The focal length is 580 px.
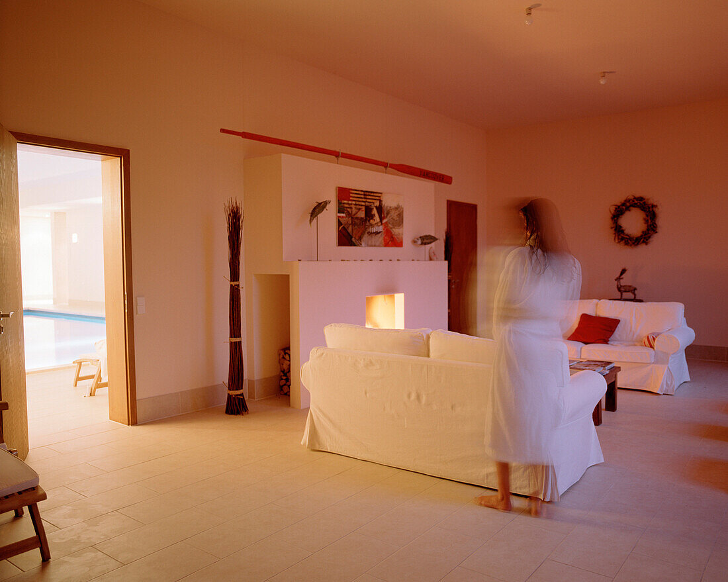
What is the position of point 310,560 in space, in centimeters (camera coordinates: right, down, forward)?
(-24, 121, 258)

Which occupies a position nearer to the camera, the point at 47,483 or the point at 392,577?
the point at 392,577

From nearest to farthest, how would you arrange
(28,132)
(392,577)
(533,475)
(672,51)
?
1. (392,577)
2. (533,475)
3. (28,132)
4. (672,51)

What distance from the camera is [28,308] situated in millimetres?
15664

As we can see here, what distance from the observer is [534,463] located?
120 inches

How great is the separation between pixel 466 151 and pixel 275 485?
6.87 m

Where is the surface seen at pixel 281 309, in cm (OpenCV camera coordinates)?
(-85, 19, 596)

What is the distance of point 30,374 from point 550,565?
21.0ft

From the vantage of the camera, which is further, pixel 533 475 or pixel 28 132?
pixel 28 132

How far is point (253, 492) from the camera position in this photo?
3.37 metres

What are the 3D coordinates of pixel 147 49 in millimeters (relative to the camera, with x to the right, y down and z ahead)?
(-1801, -2007, 4797)

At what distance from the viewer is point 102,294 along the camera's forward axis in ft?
48.9

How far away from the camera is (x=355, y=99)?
22.7ft

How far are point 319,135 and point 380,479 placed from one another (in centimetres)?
412

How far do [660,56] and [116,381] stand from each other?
6.20 metres

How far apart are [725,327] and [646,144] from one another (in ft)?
8.97

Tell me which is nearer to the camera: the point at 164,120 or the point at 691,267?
the point at 164,120

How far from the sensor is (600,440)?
4297 millimetres

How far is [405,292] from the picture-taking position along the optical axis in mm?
6652

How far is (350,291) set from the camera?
5879mm

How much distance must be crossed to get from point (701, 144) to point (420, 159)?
377cm

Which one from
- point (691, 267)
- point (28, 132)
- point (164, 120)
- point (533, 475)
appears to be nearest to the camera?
point (533, 475)

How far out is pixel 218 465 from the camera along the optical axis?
151 inches
